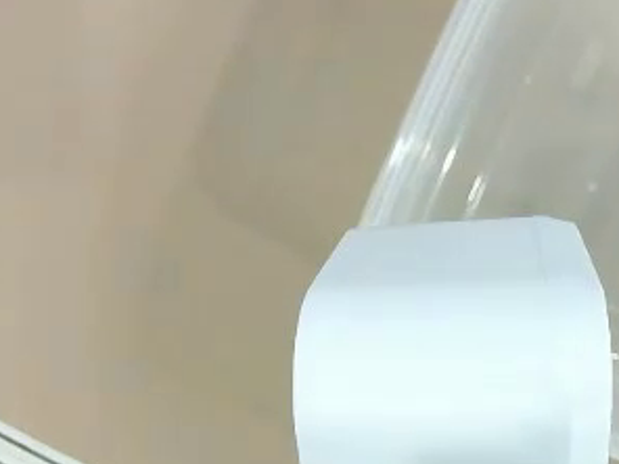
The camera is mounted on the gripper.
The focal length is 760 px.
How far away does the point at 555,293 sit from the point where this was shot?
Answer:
From the viewpoint of this photo, the point at 555,293 is 10.1 cm away.
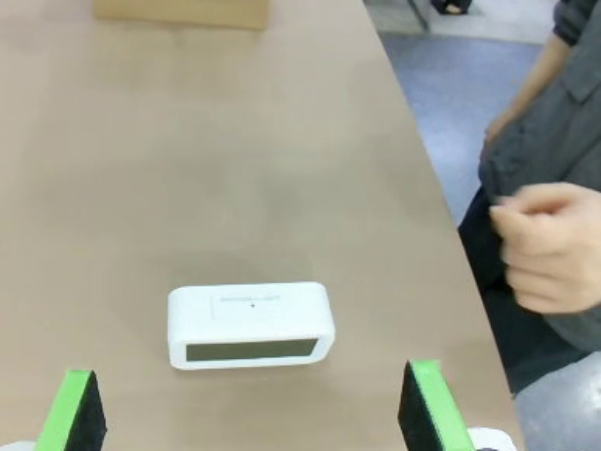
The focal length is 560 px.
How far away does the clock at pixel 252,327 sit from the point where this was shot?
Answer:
From the viewpoint of this photo, the clock at pixel 252,327 is 43.9 cm away.
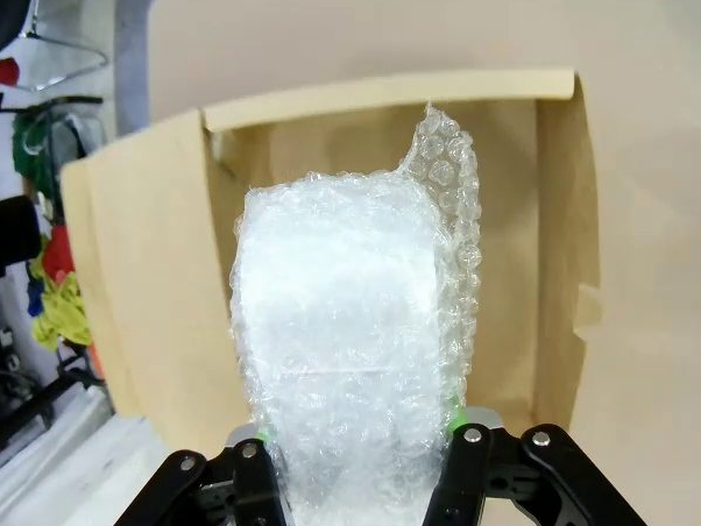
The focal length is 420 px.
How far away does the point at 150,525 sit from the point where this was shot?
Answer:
From the viewpoint of this photo, the point at 150,525 is 7.5 cm away.
